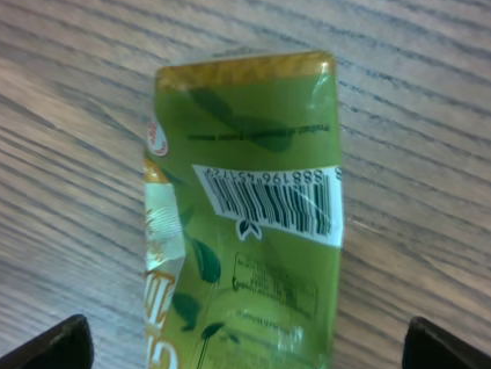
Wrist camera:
1. Compute the position of the white barcode relative to the camera in cm. Axis convention: x right, y down, z forward.
[1.1, 0.0, 9.1]
2. From the spot where the gripper fingertips meet, where is the pale green packet? I want three numbers in cm, along the camera axes x right, y down, z forward.
[0.0, -4.6, -0.4]
